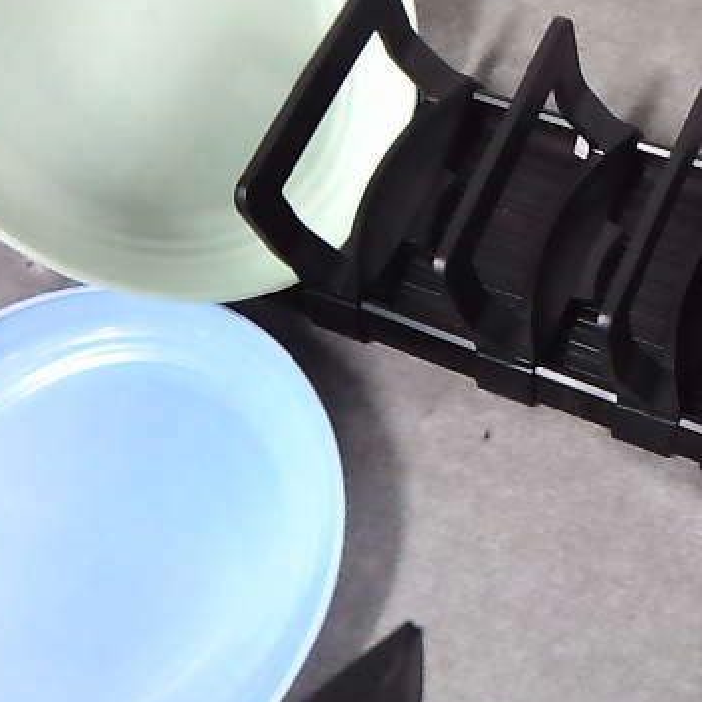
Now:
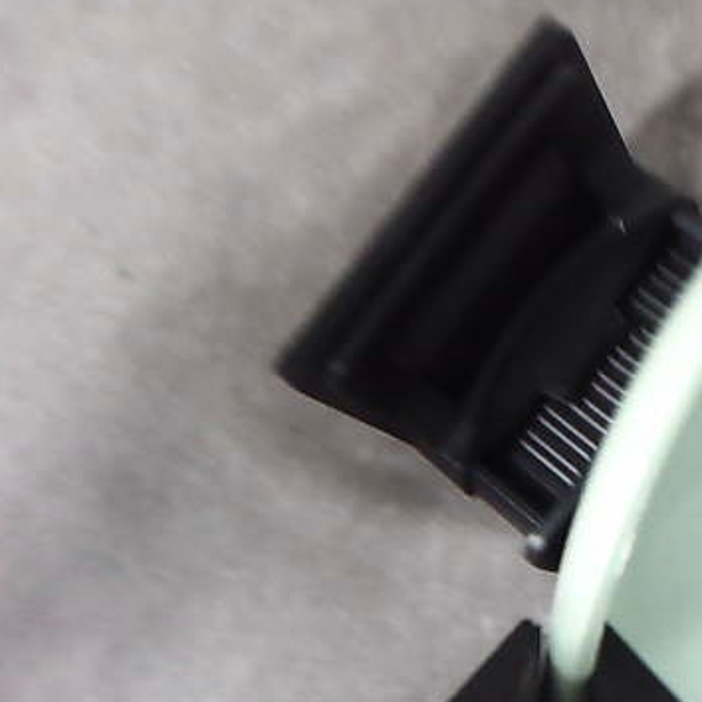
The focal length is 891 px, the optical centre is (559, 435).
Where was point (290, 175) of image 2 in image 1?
out of view
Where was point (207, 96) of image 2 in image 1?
out of view
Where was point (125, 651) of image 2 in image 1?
out of view
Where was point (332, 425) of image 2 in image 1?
out of view
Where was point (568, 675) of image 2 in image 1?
moved
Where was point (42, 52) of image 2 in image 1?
out of view
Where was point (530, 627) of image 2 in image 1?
on the gripper
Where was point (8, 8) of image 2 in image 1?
out of view
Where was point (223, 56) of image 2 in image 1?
out of view
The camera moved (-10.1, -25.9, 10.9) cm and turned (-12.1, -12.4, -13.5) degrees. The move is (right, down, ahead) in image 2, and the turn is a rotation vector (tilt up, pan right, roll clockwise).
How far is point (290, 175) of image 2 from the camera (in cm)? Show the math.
Match in image 1: out of view, so can't triangulate
Depth by eye ~ 33.4 cm
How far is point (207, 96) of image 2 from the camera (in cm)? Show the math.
Match in image 1: out of view, so can't triangulate
Depth by eye ~ 35.0 cm
